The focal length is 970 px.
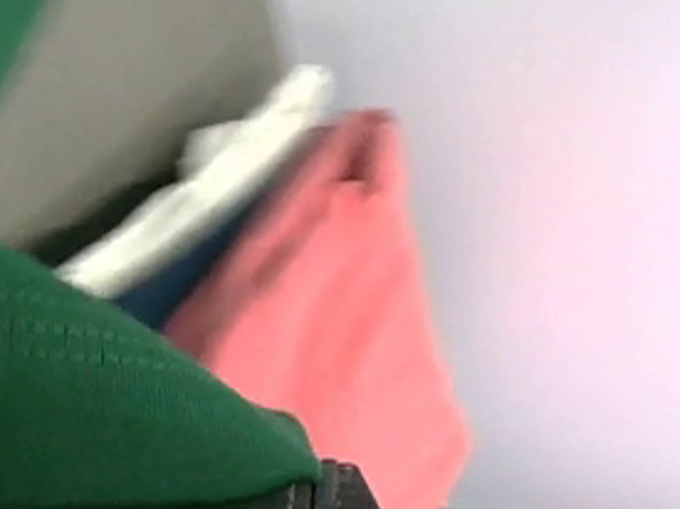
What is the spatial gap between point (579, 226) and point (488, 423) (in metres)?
0.149

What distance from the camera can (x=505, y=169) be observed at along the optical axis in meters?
0.479

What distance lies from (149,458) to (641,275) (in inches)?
15.41

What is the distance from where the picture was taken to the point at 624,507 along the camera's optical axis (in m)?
0.558

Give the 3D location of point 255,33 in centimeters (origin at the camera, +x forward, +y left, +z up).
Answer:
(47.7, 4.0, 10.4)

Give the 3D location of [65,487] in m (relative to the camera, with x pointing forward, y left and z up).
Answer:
(0.122, 0.035, -0.030)

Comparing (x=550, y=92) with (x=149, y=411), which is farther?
(x=550, y=92)

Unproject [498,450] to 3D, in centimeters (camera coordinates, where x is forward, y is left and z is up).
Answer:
(57.8, -9.6, -11.9)

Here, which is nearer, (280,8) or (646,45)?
(646,45)

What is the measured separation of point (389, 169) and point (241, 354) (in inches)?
4.89

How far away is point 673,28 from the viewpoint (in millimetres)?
413

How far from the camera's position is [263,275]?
33.4cm

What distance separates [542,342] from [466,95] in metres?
0.142

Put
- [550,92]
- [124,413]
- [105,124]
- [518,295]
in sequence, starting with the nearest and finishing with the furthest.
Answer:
[124,413] → [105,124] → [550,92] → [518,295]

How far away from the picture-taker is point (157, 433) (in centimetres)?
12.6

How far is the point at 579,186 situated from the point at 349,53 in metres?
0.129

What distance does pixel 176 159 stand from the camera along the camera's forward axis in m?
0.424

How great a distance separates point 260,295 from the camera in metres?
0.326

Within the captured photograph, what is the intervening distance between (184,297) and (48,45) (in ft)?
0.340

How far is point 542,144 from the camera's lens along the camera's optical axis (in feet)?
1.525

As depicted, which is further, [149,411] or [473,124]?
[473,124]

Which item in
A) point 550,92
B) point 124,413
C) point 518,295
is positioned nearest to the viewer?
point 124,413

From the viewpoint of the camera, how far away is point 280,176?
0.393 m
